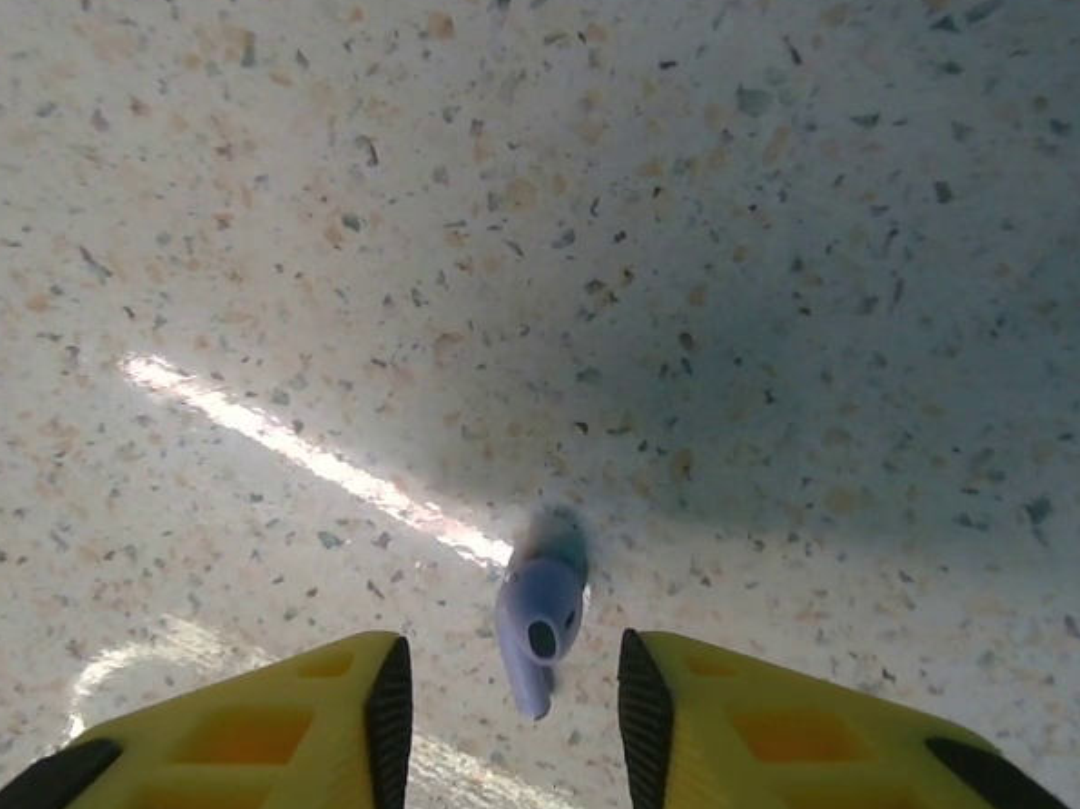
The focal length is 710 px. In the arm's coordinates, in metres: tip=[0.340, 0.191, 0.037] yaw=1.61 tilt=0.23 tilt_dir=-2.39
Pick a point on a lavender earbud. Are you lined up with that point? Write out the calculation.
Lavender earbud: at (540, 626)
Where the gripper would land: (528, 603)
Offset right in the image ~ 0.002 m
Offset up in the image ~ -0.004 m
Image right, in the arm's axes = (cos(yaw), sin(yaw)) = (cos(1.61), sin(1.61)) = (-0.039, 0.999)
Image up, in the arm's axes = (-sin(yaw), cos(yaw)) = (-0.999, -0.039)
Move = offset right * image right + offset up * image up = 0.002 * (-0.039, 0.999) + (-0.004) * (-0.999, -0.039) = (0.004, 0.002) m
New position = tip + move = (0.340, 0.191) + (0.004, 0.002) = (0.344, 0.193) m
Distance to move = sqrt(0.004**2 + 0.002**2) = 0.004 m
Lined up (within 0.02 m)? 0.004 < 0.02, so yes
